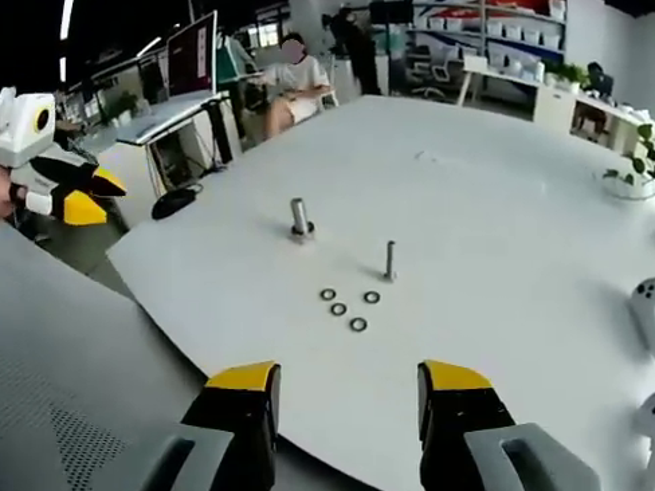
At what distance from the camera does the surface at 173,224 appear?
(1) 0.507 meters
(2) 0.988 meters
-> 1
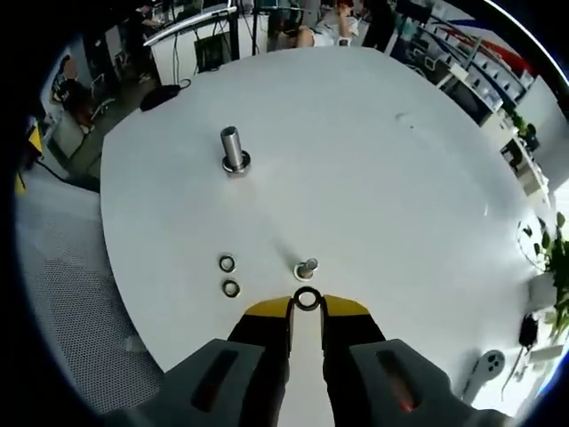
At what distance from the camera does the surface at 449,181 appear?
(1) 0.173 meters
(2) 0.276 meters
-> 2
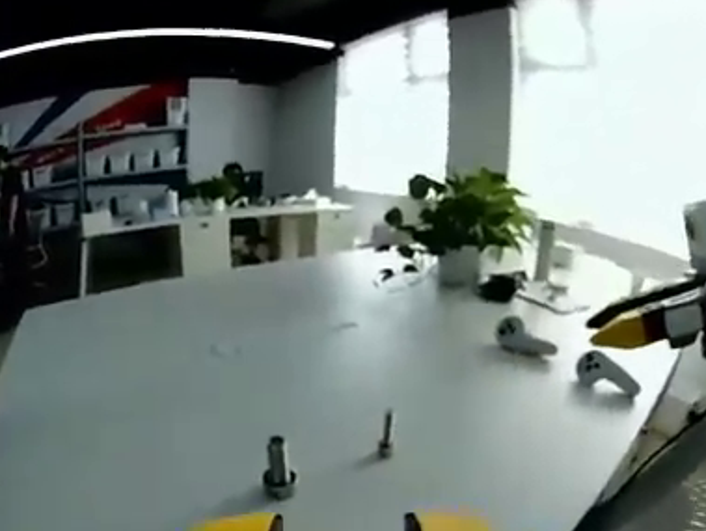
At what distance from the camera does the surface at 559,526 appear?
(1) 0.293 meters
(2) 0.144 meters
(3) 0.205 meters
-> 1
